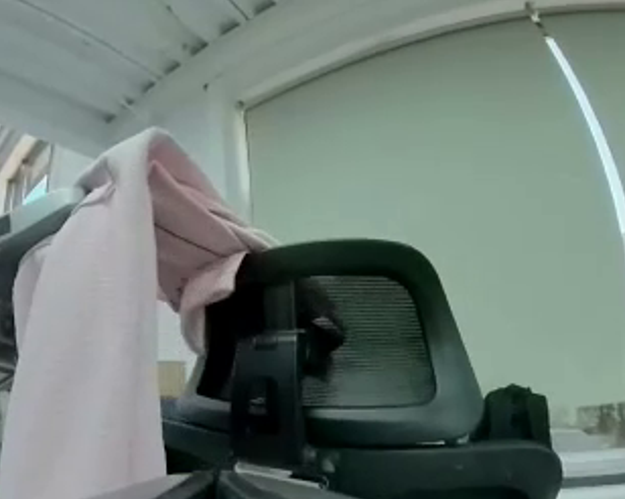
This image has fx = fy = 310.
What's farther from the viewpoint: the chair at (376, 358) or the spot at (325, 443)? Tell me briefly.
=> That would be the chair at (376, 358).
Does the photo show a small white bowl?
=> no
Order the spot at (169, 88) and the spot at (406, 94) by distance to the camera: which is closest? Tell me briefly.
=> The spot at (406, 94) is nearer the lens.
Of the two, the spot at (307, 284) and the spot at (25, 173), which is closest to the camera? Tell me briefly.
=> Pretty sure it's the spot at (307, 284).
